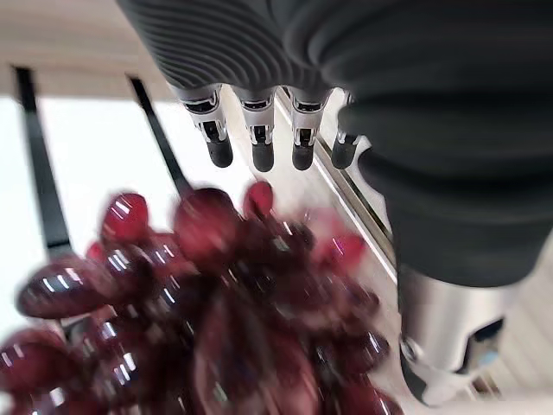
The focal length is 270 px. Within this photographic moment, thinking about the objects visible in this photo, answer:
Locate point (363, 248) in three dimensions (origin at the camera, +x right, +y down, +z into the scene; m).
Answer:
(0.047, 0.014, 0.158)

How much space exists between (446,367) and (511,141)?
0.07 metres

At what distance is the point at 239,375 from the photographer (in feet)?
0.29

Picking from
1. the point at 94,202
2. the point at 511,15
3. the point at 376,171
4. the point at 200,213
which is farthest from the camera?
the point at 94,202

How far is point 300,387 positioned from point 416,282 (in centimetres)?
5.4

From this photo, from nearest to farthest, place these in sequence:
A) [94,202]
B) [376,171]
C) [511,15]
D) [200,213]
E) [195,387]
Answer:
1. [511,15]
2. [376,171]
3. [195,387]
4. [200,213]
5. [94,202]

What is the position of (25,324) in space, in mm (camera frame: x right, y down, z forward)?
(-112, 44, 118)

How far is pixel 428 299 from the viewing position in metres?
0.07

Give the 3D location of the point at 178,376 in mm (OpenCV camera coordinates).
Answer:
(-34, 50, 89)

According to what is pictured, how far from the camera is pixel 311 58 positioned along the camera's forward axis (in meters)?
0.06

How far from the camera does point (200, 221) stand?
113 millimetres

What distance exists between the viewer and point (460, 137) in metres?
0.05

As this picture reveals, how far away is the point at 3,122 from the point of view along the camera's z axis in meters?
0.16

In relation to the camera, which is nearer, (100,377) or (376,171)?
(376,171)

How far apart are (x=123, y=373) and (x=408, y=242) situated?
94 mm

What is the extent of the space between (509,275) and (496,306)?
0.036 feet

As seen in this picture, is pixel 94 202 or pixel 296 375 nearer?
pixel 296 375

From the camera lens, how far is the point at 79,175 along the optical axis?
16.5 cm

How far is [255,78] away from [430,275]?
75mm

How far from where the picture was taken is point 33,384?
0.270 feet

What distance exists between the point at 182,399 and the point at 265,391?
1.02 inches

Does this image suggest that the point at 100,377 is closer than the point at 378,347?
Yes

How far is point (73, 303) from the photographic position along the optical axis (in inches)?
3.89
